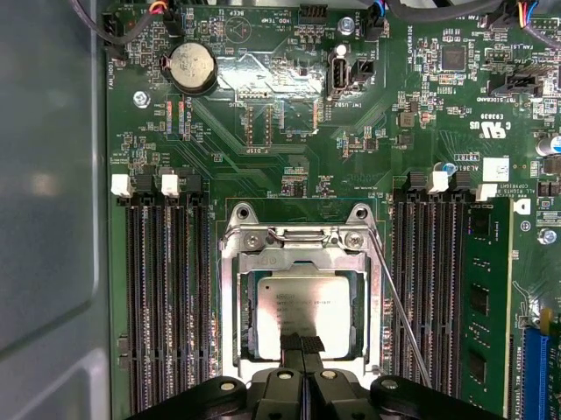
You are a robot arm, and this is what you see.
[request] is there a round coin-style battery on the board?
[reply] yes, there's a round silver one near the top left of the board.
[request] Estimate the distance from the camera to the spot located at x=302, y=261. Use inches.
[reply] 6.2 in
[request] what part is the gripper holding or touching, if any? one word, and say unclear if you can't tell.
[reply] unclear
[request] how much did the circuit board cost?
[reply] can't tell from the photo
